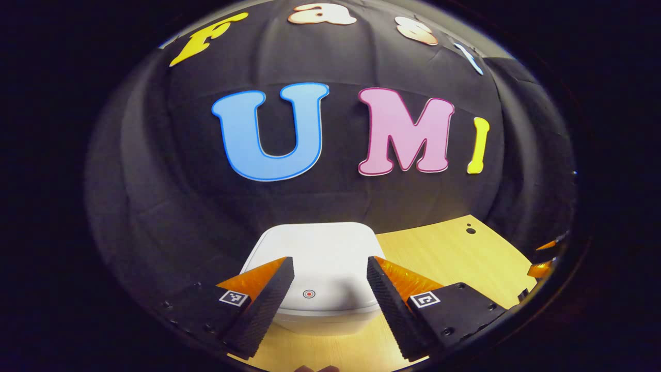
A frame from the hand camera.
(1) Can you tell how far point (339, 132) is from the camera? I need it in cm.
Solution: The camera is 45.5 cm from point (339, 132).
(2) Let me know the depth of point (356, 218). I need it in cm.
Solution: I'd say 62.5 cm.
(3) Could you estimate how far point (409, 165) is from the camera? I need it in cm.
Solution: Estimated at 51.1 cm.
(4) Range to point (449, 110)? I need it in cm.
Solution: Approximately 41.3 cm.
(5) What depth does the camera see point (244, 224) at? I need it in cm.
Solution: About 57.8 cm.
